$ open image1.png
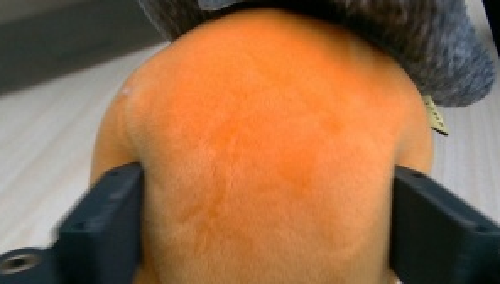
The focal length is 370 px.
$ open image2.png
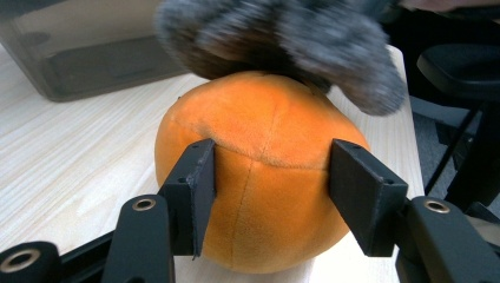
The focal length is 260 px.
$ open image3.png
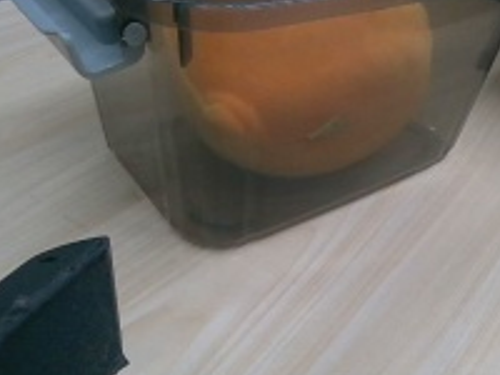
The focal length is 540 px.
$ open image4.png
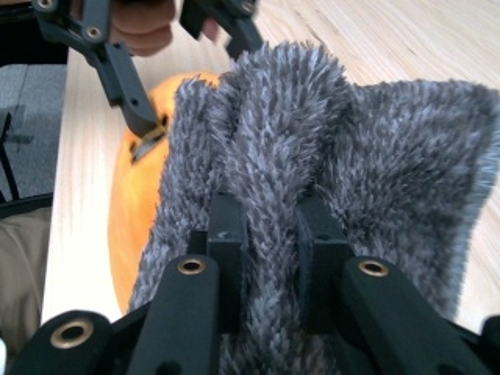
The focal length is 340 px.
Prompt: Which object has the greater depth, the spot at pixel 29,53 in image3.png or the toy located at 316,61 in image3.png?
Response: spot at pixel 29,53 in image3.png

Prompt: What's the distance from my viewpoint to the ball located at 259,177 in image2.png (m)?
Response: 0.089

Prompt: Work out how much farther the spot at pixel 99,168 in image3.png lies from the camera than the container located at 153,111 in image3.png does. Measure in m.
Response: 0.086

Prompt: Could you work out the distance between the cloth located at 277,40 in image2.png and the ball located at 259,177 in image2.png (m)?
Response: 0.068

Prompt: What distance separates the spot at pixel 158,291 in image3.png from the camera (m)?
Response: 0.249

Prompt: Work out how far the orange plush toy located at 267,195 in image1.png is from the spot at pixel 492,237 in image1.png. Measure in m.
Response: 0.040

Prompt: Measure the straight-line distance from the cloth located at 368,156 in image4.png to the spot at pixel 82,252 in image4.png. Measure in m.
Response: 0.187

